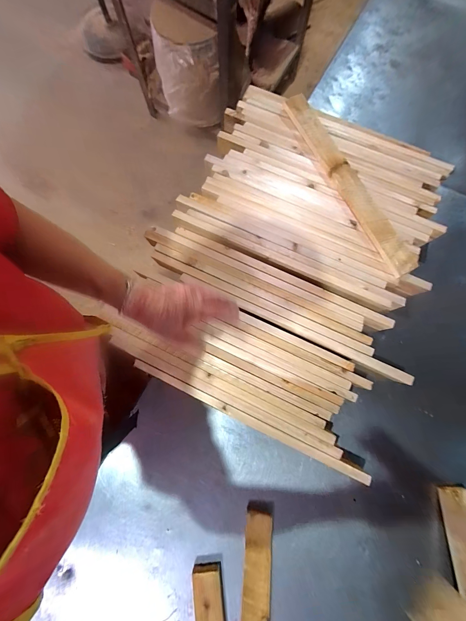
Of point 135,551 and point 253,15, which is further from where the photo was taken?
point 253,15

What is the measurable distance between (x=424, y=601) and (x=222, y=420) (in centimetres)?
35.4

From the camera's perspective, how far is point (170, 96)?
1137mm

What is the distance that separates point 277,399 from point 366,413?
0.732ft

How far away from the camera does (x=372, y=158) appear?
0.598 meters

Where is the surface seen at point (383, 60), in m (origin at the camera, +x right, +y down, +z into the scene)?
(0.441, -0.732, 0.733)

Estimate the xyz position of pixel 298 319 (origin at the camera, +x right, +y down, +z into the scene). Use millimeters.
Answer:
(135, 18, 509)

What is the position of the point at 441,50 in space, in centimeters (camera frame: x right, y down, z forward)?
(60.2, -74.9, 72.3)

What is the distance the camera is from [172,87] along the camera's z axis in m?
1.083

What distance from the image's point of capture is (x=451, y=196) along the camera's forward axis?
63.9cm

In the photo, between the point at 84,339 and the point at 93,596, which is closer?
the point at 84,339

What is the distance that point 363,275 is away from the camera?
0.536 meters

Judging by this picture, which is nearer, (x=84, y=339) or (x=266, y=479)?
(x=84, y=339)

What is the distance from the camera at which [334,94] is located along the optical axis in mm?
706

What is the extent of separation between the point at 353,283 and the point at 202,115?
3.963 ft

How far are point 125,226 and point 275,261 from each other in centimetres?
121.9

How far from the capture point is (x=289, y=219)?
553mm

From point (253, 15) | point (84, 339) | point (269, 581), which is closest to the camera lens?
point (84, 339)

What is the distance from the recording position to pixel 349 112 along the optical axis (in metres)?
0.692

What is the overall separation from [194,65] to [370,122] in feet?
2.405

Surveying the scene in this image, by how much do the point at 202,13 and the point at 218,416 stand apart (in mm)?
1357

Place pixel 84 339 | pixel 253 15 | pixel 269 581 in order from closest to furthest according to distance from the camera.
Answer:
pixel 84 339, pixel 269 581, pixel 253 15

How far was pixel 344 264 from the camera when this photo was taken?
0.542 meters
